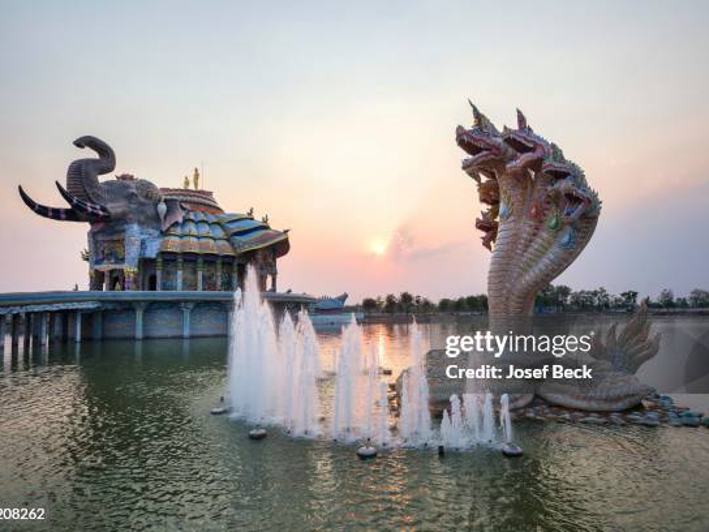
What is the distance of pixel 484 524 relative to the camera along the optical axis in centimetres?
681

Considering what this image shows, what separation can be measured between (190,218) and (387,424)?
3968 centimetres

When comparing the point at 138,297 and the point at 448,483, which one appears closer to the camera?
the point at 448,483

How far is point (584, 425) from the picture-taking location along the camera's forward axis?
11706 millimetres

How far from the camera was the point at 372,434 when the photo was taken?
36.5 feet

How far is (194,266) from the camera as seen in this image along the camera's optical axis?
4448cm

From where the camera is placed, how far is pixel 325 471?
8.94m

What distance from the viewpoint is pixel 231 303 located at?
41253 mm

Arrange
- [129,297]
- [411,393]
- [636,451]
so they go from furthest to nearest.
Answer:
[129,297], [411,393], [636,451]

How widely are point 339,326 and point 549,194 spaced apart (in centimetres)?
4741

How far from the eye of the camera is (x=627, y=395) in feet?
41.6

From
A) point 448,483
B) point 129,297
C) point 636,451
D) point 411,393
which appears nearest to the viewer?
point 448,483

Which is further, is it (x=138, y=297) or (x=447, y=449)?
(x=138, y=297)

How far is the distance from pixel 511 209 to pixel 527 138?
216 centimetres

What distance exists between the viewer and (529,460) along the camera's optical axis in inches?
367

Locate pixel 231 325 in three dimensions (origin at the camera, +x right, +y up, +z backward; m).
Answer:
(-11.13, -5.37, -41.19)

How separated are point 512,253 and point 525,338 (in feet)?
8.54

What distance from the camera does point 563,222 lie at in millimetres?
13494

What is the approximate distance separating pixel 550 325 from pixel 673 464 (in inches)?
257

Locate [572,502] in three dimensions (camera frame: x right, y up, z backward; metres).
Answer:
(3.61, -3.92, -7.49)

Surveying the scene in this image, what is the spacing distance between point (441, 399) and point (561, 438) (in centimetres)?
340

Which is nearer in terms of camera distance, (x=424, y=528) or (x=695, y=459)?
(x=424, y=528)

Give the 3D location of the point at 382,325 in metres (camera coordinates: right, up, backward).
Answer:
(4.60, -9.75, -74.52)
